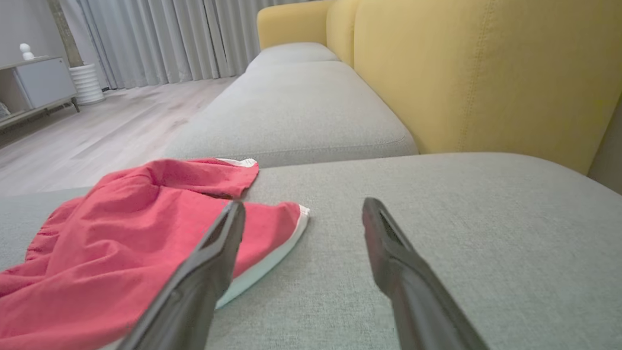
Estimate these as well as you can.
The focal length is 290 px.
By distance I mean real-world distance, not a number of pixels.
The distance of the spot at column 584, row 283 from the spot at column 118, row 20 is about 4.11 m.
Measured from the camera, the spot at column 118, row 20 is 3.11 m away.
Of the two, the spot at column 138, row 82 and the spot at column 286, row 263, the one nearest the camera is the spot at column 286, row 263.
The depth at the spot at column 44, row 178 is 1.34 m.
